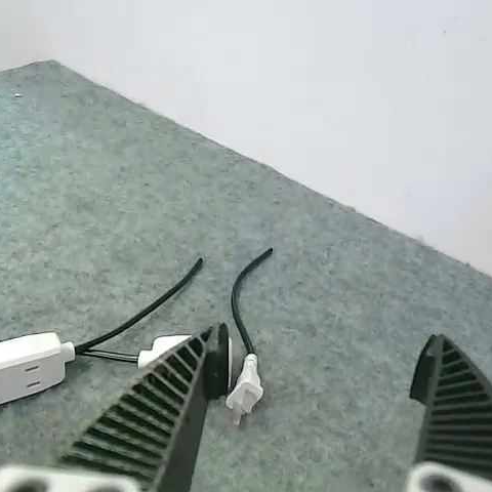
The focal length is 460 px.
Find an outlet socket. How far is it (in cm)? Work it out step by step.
Position in the image: (16, 370)
Endpoints: (11, 339), (27, 395)
Size in pixels = sqrt((27 - 11)^2 + (395 - 339)^2) = 58 px
Physical size: about 3.3 cm
Distance from the camera = focal length * physical size / size in pixels = 460 * 3.3 / 58 = 26.2 cm
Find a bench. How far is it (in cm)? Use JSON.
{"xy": [53, 185], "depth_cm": 41.8}
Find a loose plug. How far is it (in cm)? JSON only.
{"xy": [245, 390], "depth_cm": 27.7}
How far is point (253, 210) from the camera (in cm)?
44.1
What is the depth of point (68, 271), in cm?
34.2
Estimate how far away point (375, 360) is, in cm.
32.5
